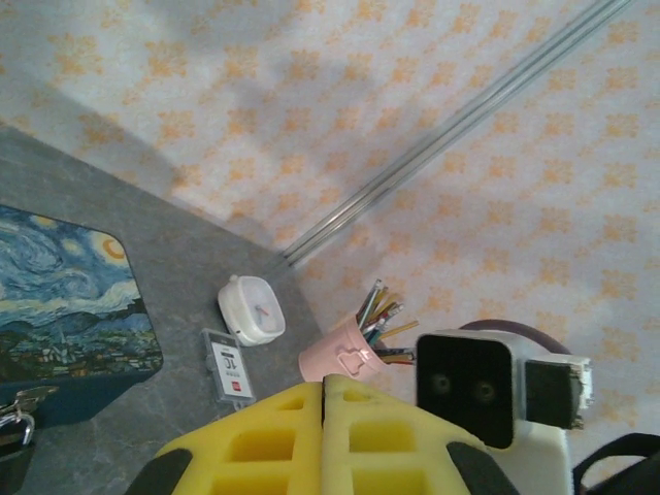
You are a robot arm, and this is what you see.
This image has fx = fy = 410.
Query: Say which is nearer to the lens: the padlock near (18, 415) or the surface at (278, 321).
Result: padlock near (18, 415)
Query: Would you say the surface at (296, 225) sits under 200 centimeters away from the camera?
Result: Yes
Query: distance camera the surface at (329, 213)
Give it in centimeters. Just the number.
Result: 89.7
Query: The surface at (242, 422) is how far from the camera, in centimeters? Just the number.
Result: 7.1
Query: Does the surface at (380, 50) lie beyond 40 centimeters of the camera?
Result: Yes
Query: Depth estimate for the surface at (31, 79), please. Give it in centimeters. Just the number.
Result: 43.9
